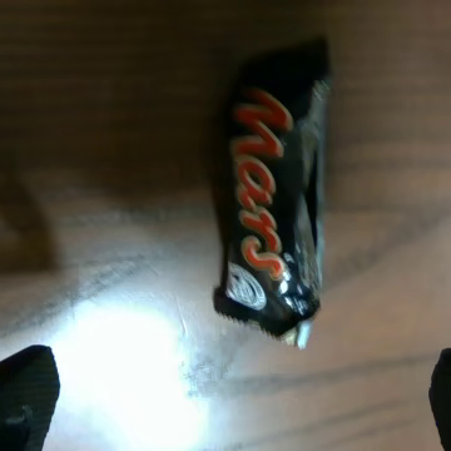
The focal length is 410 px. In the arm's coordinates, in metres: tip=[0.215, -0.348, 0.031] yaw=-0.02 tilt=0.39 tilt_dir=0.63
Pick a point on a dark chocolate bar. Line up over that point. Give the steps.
Dark chocolate bar: pixel (267, 296)
Going straight down, the gripper lands at: (200, 303)
Offset right in the image ~ 0.014 m
Offset up in the image ~ 0.010 m
Image right, in the arm's axes = (cos(yaw), sin(yaw)) = (cos(-0.02), sin(-0.02)) = (1.000, -0.020)
Image up, in the arm's axes = (-sin(yaw), cos(yaw)) = (0.020, 1.000)
Move = offset right * image right + offset up * image up = 0.014 * (1.000, -0.020) + 0.010 * (0.020, 1.000) = (0.014, 0.010) m
Target = tip + move = (0.215, -0.348) + (0.014, 0.010) = (0.229, -0.338) m
Length of the move = sqrt(0.014**2 + 0.010**2) = 0.017 m
Already lined up (within 0.02 m)? 0.017 < 0.02, so yes
